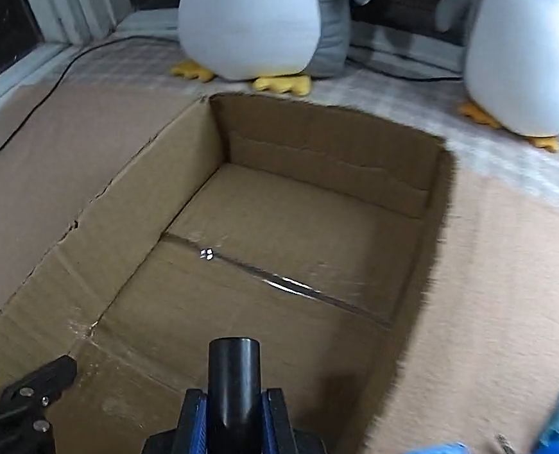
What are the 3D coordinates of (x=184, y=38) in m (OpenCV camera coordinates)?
(-0.093, -0.206, 0.381)

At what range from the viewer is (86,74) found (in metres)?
0.464

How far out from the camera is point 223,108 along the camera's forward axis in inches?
10.53

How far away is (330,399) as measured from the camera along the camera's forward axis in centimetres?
18.0

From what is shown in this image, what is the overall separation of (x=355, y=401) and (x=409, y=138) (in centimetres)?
14.7

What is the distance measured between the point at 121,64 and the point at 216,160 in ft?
0.964

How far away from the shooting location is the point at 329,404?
17.8 cm

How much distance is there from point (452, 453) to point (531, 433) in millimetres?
54

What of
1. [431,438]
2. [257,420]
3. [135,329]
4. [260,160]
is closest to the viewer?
[257,420]

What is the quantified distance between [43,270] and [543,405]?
28.2cm

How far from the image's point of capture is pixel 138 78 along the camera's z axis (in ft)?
1.406

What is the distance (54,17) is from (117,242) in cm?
51.3

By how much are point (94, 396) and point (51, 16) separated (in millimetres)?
595

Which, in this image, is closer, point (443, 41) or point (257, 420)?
point (257, 420)

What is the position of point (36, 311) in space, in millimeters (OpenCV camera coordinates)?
(-124, 40, 173)

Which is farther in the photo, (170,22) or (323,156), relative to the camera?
(170,22)

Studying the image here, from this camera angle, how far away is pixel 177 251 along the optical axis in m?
0.246

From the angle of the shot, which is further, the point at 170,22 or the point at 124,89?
the point at 170,22

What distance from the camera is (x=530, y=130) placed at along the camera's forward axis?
0.307 m

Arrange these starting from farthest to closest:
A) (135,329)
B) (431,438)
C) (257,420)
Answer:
(135,329) > (431,438) > (257,420)

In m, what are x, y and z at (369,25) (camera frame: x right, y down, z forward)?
(0.113, -0.248, 0.431)

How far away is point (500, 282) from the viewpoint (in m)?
0.224

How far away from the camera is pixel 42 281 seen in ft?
0.570
